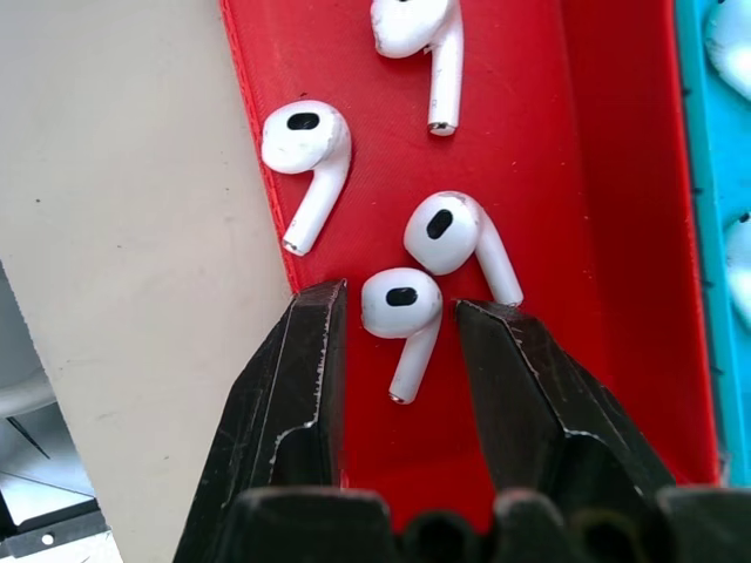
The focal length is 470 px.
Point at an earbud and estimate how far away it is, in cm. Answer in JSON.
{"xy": [306, 134], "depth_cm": 9.3}
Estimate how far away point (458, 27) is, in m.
0.098
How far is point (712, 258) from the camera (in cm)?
8.5
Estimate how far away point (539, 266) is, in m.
0.114
